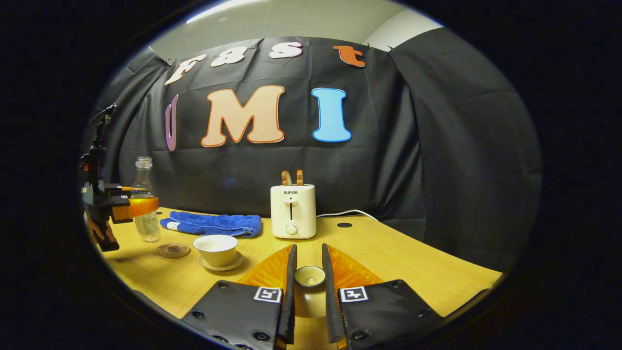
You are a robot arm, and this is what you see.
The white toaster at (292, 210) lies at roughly 418 mm from the camera.
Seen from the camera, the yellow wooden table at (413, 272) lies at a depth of 190 mm.
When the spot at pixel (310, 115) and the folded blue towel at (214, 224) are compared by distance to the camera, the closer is the folded blue towel at (214, 224).
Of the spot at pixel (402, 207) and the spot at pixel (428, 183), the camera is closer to the spot at pixel (428, 183).
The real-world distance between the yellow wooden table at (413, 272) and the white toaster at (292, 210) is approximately 344 mm.
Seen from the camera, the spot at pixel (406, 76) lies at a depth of 610 mm.
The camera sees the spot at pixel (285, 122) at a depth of 637 mm.
